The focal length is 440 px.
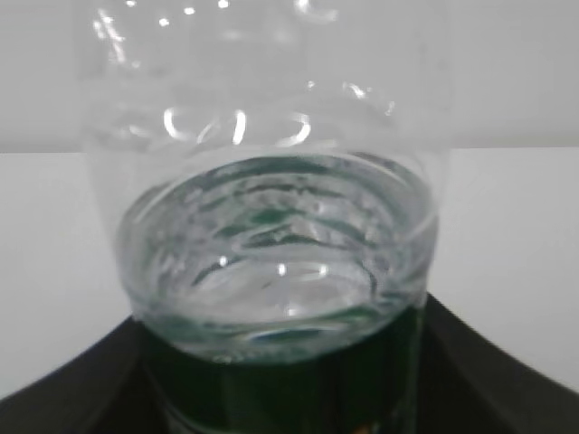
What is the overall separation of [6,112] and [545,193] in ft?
1.31

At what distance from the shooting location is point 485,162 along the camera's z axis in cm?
27.9

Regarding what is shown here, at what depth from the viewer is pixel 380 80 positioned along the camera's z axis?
0.30m

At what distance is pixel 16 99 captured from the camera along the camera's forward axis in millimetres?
362

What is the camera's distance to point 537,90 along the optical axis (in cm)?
29.7

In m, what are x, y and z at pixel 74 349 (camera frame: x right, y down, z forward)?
(-0.083, 0.057, 0.171)

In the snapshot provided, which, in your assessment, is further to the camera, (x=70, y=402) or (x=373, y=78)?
(x=373, y=78)

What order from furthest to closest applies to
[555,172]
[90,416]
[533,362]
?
[555,172] > [533,362] > [90,416]

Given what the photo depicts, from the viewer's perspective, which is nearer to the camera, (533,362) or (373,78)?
(533,362)

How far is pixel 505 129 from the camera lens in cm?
31.5

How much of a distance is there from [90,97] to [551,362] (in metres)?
0.34

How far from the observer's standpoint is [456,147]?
32.7 cm

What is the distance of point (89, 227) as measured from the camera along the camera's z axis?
250mm

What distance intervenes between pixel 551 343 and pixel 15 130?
40.7cm

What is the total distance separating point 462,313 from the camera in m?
0.17

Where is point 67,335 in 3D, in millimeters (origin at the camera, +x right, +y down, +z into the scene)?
(-89, 54, 178)

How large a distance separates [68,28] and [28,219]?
147 mm

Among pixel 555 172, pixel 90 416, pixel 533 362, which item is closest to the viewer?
pixel 90 416

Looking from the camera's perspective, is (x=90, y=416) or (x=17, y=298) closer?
(x=90, y=416)

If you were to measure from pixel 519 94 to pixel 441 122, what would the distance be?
0.169ft

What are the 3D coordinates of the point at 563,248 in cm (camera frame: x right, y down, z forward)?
(12.0, 2.1, 19.9)

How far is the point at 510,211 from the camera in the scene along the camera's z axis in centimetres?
22.9

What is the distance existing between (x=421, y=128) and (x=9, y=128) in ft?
1.10
